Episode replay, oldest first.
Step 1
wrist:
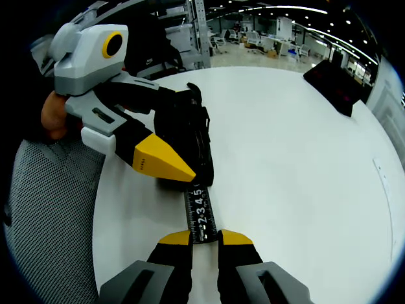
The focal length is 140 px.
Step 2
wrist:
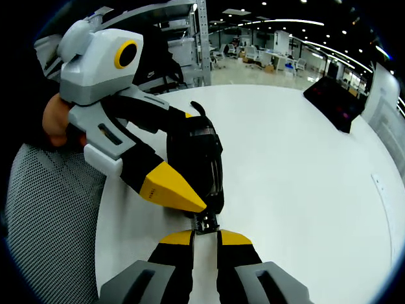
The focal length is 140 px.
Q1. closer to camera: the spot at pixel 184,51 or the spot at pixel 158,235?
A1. Going with the spot at pixel 158,235.

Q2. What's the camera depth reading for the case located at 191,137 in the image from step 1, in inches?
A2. The camera is 5.0 inches from the case located at 191,137 in the image from step 1.

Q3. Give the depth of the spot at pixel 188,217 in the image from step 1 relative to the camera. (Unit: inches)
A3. That's 4.3 inches.

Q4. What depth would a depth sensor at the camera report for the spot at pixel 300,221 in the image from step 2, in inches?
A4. It's 4.8 inches away.

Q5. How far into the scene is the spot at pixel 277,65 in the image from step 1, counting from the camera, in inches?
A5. Maybe 89.2 inches.

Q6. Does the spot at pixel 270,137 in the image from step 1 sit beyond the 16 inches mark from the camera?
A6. No

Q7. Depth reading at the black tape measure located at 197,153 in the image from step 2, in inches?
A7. Around 4.2 inches.

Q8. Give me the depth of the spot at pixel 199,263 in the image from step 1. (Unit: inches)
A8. 4.0 inches, roughly.

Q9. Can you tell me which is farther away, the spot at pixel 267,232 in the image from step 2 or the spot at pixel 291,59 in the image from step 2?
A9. The spot at pixel 291,59 in the image from step 2 is further.

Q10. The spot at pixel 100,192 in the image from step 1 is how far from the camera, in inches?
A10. The camera is 6.3 inches from the spot at pixel 100,192 in the image from step 1.

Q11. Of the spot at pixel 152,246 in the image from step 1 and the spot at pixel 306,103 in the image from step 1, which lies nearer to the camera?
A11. Should be the spot at pixel 152,246 in the image from step 1.

